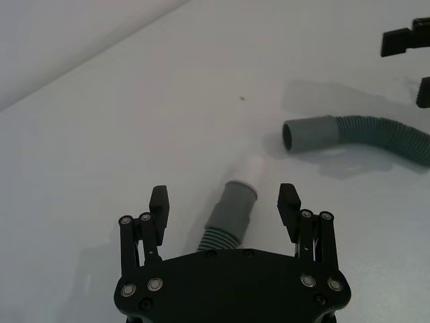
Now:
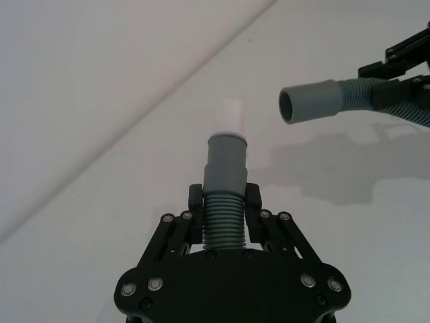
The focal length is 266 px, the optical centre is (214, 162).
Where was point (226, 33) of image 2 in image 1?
out of view
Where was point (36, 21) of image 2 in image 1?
out of view
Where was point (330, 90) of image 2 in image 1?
moved
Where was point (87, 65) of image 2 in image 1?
out of view
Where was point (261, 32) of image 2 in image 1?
out of view
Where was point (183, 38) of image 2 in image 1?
out of view
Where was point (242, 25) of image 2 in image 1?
out of view
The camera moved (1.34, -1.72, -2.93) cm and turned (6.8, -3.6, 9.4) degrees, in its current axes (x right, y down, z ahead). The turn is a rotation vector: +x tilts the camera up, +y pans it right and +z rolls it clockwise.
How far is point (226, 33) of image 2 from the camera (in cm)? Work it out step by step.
Match in image 1: out of view, so can't triangulate
Depth ≈ 45.8 cm
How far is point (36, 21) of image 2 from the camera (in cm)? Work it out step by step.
Match in image 1: out of view, so can't triangulate
Depth ≈ 23.2 cm
